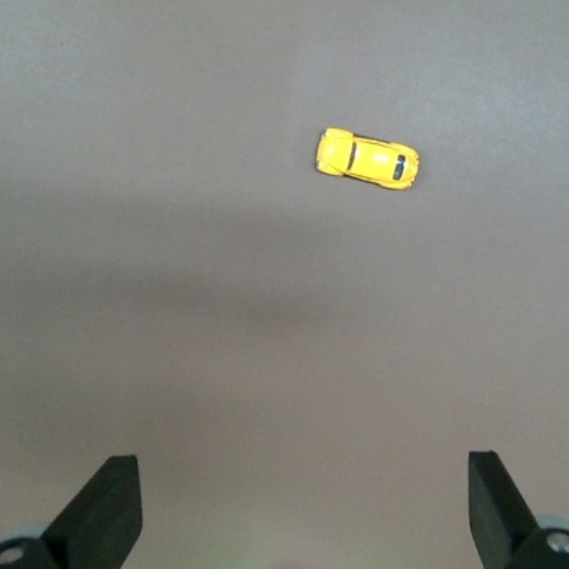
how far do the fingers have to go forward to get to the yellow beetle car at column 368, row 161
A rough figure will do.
40 centimetres

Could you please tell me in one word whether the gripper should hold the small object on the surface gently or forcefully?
Gently

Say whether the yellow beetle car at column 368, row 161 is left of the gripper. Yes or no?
no

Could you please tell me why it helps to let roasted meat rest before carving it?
Resting helps the meat keep more of its juices when it is carved.

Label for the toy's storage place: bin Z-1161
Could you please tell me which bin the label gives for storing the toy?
The label gives bin Z-1161.

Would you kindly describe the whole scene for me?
A small yellow toy car rests on a plain, greyish surface seen from above. Two dark gripper fingers reach in from the bottom corners, and the rest of the surface looks empty.

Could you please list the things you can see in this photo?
I can see a yellow toy car, a plain greyish surface and two dark gripper fingers.

